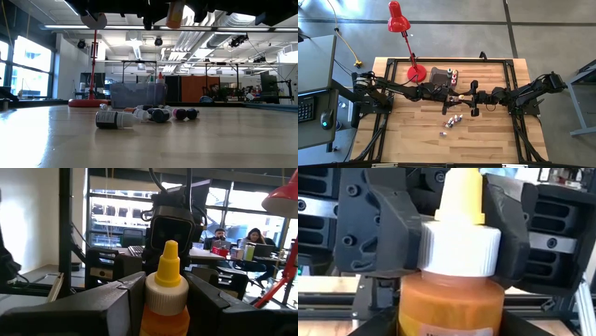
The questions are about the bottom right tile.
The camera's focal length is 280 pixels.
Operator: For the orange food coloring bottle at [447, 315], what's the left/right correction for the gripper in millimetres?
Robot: Left: 4 millimetres
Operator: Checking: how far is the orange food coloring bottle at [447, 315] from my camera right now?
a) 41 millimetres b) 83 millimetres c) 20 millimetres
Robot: b)
